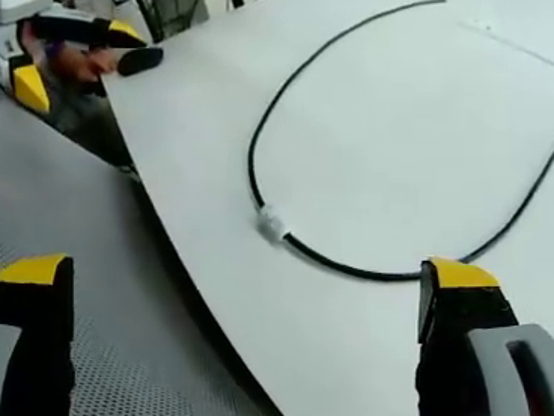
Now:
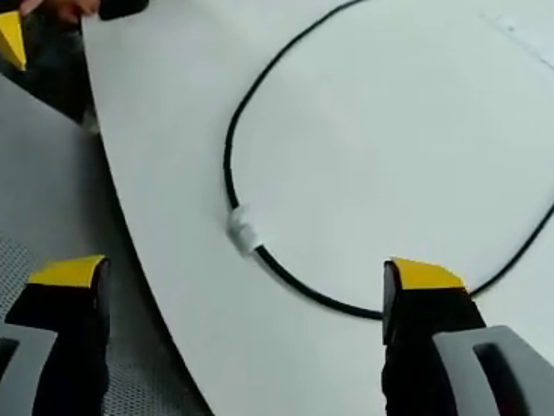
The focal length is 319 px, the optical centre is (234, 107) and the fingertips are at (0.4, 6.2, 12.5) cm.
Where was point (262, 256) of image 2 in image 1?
[290, 242]
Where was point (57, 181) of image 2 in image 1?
[102, 217]
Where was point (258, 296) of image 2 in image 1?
[289, 275]
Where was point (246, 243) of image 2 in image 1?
[275, 233]
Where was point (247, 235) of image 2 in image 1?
[276, 226]
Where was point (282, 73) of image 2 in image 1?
[289, 99]
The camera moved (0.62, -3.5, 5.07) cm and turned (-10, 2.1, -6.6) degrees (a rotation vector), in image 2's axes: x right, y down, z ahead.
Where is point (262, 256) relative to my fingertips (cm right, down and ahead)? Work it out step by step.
Match in image 1: (290, 242)
Lens distortion: large, but it has little effect on this depth
Without the rotation = (290, 242) rotated by (10, -2.1, 6.6) degrees = (263, 184)
Shift in y = 184 - 256 = -72 px
Pixels from centre = 184 - 107 = 77 px
Depth = (focal length * move down - pixels from centre * move ahead) / shift = (319 * (-3.5) - 77 * 5.07) / (-72) = (-1116.5 - 390.39) / (-72) = -1506.89 / (-72) = 20.9 cm
Right of the camera: about 2.0 cm
Down from the camera: about 10.6 cm
Offset = (right, down, depth) - fingertips = (2.0, 10.6, 20.9) - (0.4, 6.2, 12.5) = (1.6, 4.4, 8.4) cm
If I closed now, would that point be between the fingertips? no
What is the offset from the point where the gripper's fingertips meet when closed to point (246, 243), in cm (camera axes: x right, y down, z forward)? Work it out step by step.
Match in image 1: (275, 233)
Lens distortion: small
Without the rotation = (275, 233) rotated by (10, -2.1, 6.6) degrees = (251, 175)
Shift in y = 175 - 243 = -68 px
Pixels from centre = 175 - 107 = 68 px
Depth = (focal length * move down - pixels from centre * move ahead) / shift = (319 * (-3.5) - 68 * 5.07) / (-68) = (-1116.5 - 344.76) / (-68) = -1461.26 / (-68) = 21.5 cm
Right of the camera: about 0.8 cm
Down from the camera: about 9.7 cm
Offset = (right, down, depth) - fingertips = (0.8, 9.7, 21.5) - (0.4, 6.2, 12.5) = (0.4, 3.5, 9.0) cm
If I closed now, would that point be between the fingertips? no
